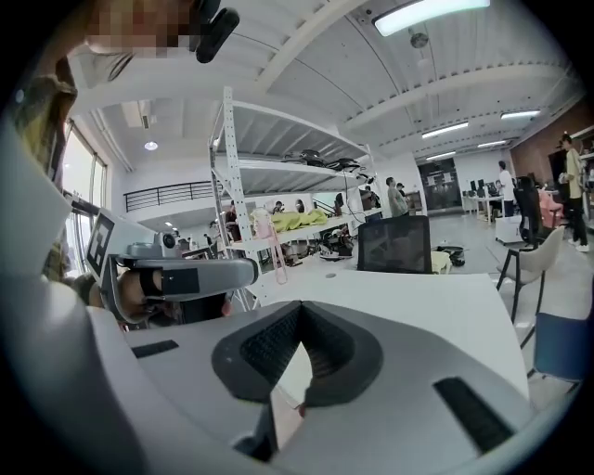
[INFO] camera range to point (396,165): 4.25 m
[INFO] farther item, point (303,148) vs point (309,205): point (309,205)
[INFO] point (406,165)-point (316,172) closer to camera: point (316,172)
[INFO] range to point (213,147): 1.00 m
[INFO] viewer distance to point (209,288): 0.09 m
